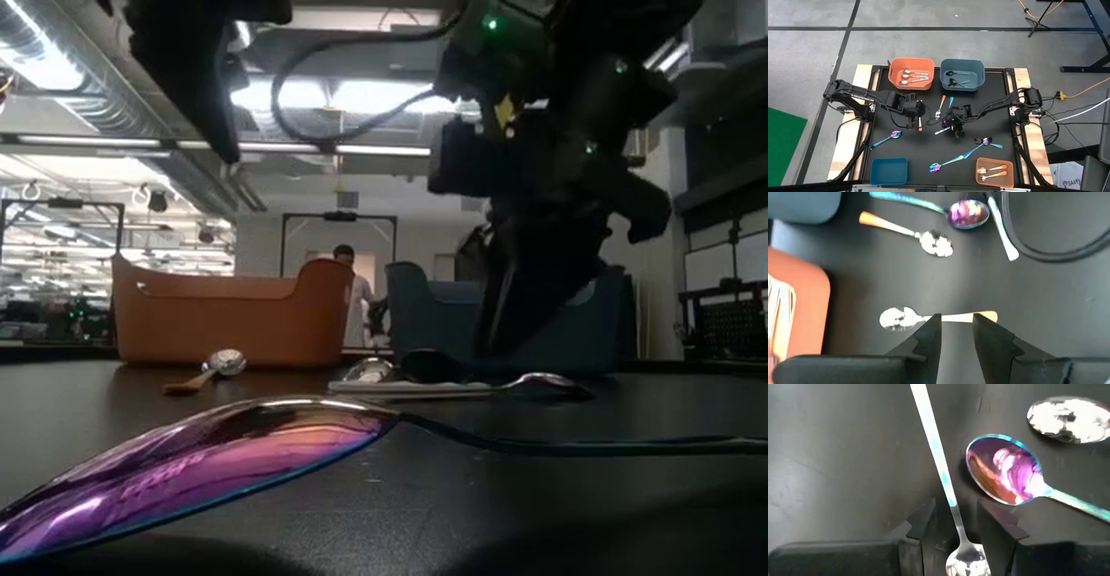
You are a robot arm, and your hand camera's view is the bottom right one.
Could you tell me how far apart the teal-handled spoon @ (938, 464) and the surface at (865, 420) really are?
about 2.7 inches
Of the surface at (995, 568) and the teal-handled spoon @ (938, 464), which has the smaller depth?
the surface at (995, 568)
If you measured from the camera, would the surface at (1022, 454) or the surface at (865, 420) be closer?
the surface at (1022, 454)
